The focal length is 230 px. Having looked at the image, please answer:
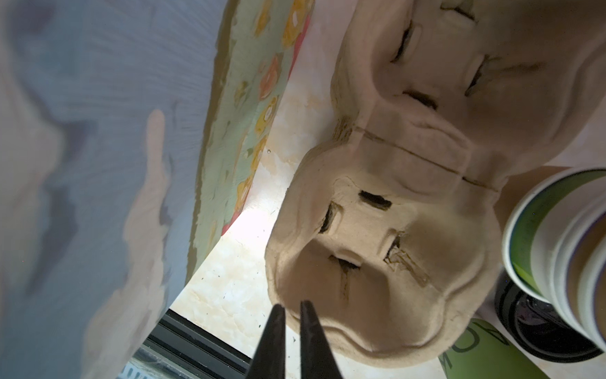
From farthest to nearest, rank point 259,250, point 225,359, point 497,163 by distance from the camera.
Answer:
point 225,359
point 259,250
point 497,163

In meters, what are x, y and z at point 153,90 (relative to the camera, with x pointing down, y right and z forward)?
(-0.026, -0.042, 0.062)

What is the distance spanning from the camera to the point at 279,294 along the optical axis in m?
0.122

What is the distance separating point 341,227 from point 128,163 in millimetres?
124

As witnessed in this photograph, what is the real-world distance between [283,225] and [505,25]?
0.150m

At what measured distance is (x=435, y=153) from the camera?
0.344ft

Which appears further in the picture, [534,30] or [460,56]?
[460,56]

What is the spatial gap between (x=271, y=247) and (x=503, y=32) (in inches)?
6.30

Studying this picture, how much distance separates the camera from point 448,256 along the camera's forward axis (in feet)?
0.411

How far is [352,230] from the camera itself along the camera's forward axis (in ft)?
0.515

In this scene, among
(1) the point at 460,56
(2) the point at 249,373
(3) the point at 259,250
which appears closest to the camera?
(2) the point at 249,373

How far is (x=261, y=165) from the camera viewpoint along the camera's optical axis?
0.807 ft

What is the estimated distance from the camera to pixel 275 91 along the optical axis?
0.648 feet

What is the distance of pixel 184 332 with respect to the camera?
29.7 centimetres

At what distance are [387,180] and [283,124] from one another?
15.2 centimetres

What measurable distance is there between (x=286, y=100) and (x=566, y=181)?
8.18 inches

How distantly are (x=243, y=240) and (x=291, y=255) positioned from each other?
0.162 meters

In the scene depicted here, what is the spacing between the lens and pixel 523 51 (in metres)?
0.122

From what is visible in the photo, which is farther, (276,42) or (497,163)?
(276,42)

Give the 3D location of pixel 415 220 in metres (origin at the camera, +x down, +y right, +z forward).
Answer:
(0.018, 0.069, 0.147)

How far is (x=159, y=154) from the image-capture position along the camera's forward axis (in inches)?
2.96

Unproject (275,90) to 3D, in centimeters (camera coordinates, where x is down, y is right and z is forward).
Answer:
(-7.9, -2.4, 19.6)
